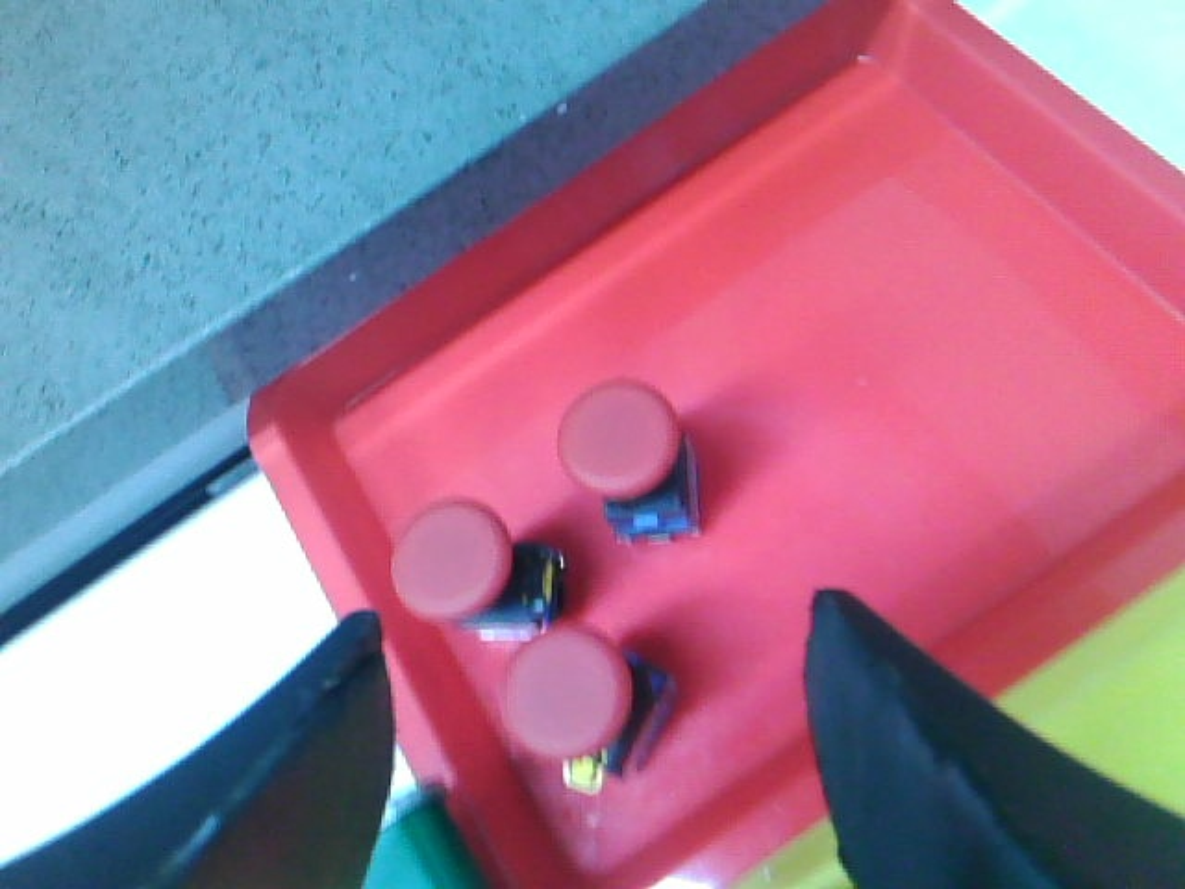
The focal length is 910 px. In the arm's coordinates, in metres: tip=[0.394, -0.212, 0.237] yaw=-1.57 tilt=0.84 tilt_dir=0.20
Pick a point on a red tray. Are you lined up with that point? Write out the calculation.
Red tray: pixel (963, 334)
Where the gripper would land if it went straight down: (750, 793)
Offset right in the image ≈ 0.092 m
Offset up in the image ≈ 0.155 m
Image right, in the arm's axes = (cos(yaw), sin(yaw)) = (cos(-1.57), sin(-1.57)) = (0.001, -1.000)
Image up, in the arm's axes = (-sin(yaw), cos(yaw)) = (1.000, 0.001)
Move = offset right × image right + offset up × image up = 0.092 × (0.001, -1.000) + 0.155 × (1.000, 0.001) = (0.155, -0.092) m
Goal = tip + move = (0.394, -0.212) + (0.155, -0.092) = (0.549, -0.304) m
Length of the move = √(0.155² + (-0.092)²) = 0.180 m
Lined up (within 0.02 m)? 0.180 ≥ 0.02, so no
